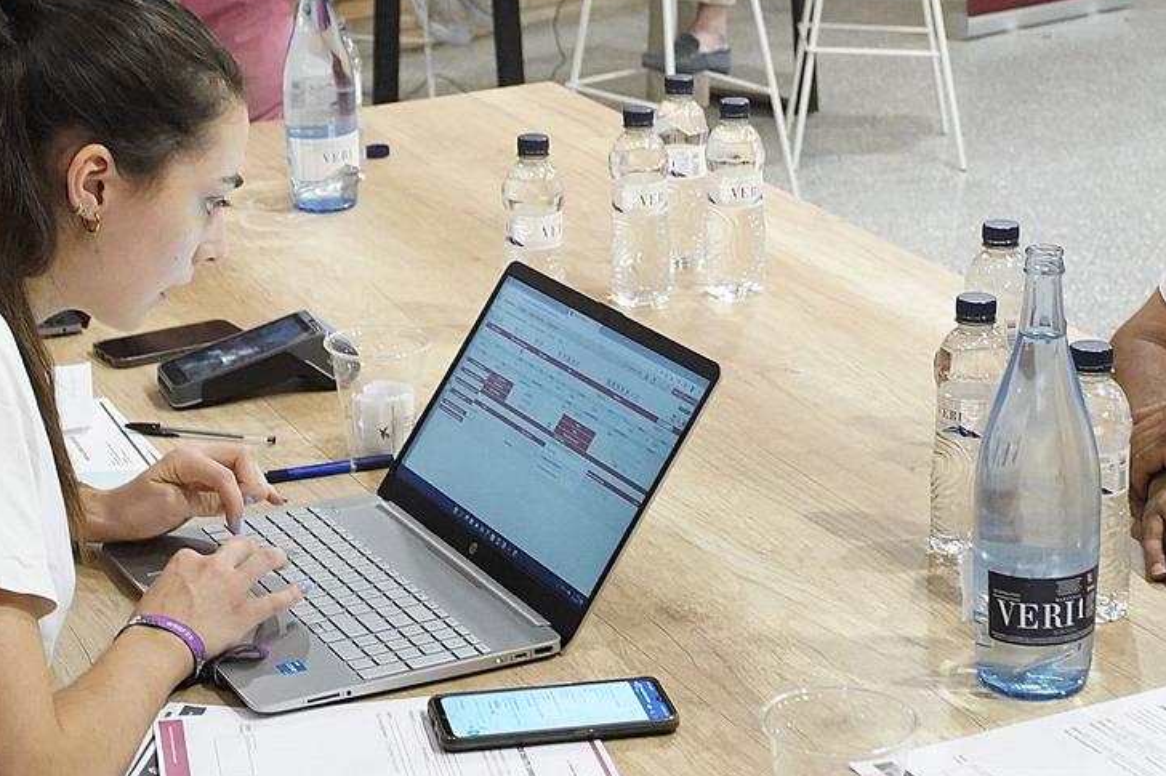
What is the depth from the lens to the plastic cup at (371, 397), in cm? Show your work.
Edge pixels: (378, 323), (378, 454)
Physical span across the line of sight ~ 12.7 cm
Apparent span = 454 - 323 = 131 px
Focal length ~ 2380 px
Depth = focal length * physical span / apparent span = 2380 * 12.7 / 131 = 230.7 cm
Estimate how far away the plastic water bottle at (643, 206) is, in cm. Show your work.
Edge pixels: (638, 103), (640, 309)
Physical span across the line of sight ~ 22.3 cm
Apparent span = sqrt((640 - 638)**2 + (309 - 103)**2) = 206 px
Depth = focal length * physical span / apparent span = 2380 * 22.3 / 206 = 257.6 cm
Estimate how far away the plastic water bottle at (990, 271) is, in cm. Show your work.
Edge pixels: (1003, 218), (1003, 323)
Physical span across the line of sight ~ 9.6 cm
Apparent span = 323 - 218 = 105 px
Depth = focal length * physical span / apparent span = 2380 * 9.6 / 105 = 217.6 cm
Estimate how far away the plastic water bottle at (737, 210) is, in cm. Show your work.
Edge pixels: (737, 96), (730, 301)
Physical span across the line of sight ~ 23.0 cm
Apparent span = sqrt((737 - 730)**2 + (301 - 96)**2) = 205 px
Depth = focal length * physical span / apparent span = 2380 * 23.0 / 205 = 267.0 cm
